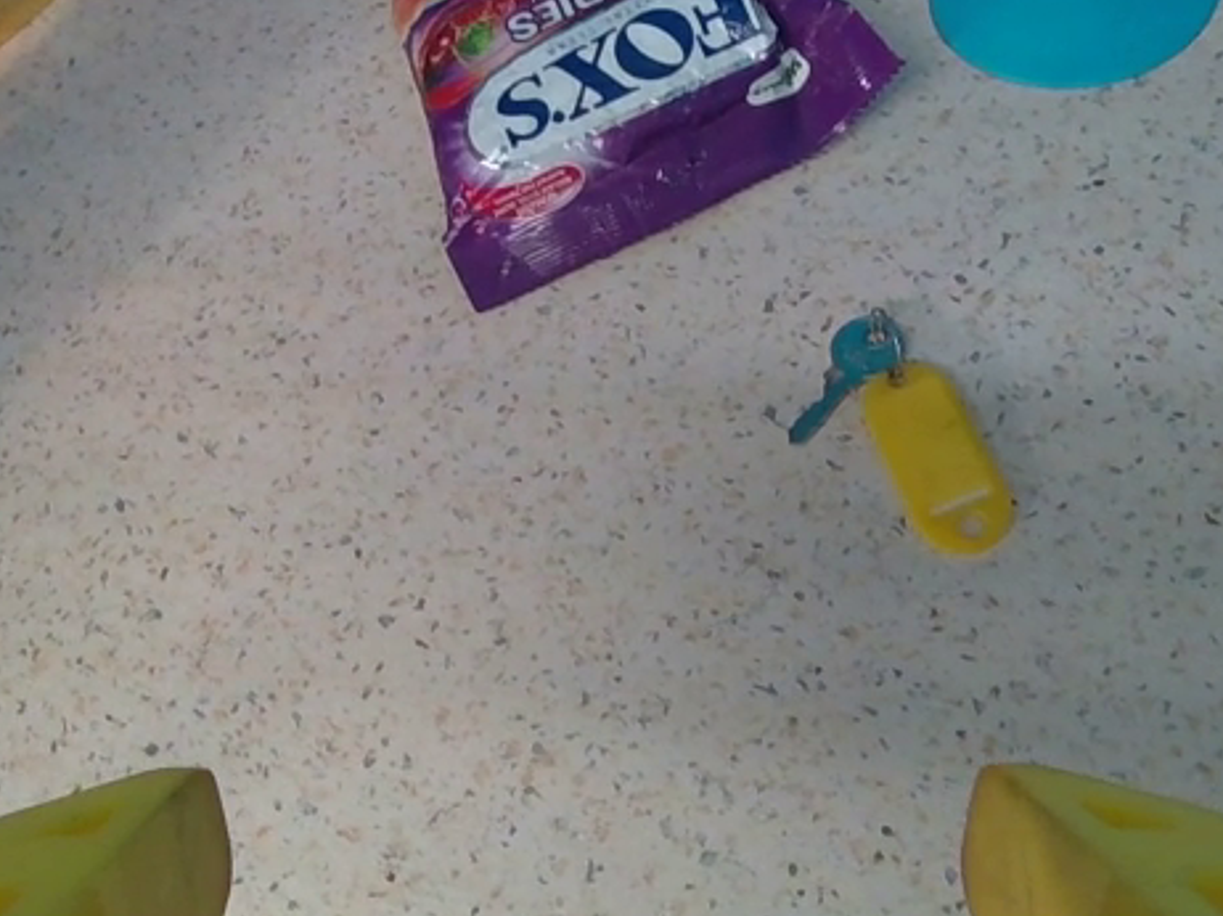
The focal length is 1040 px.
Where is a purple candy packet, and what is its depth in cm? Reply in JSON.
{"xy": [628, 43], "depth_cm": 27.9}
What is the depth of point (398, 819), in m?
0.243
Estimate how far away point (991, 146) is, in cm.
27.4
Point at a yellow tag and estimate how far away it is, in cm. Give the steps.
Position in the image: (933, 448)
Edge pixels: (896, 379), (982, 552)
Apparent size = √((982 − 896)² + (552 − 379)²) = 193 px
True size ≈ 4.5 cm
Distance from the camera = focal length × true size ÷ apparent size = 1040 × 4.5 ÷ 193 = 24.2 cm
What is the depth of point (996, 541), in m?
0.232
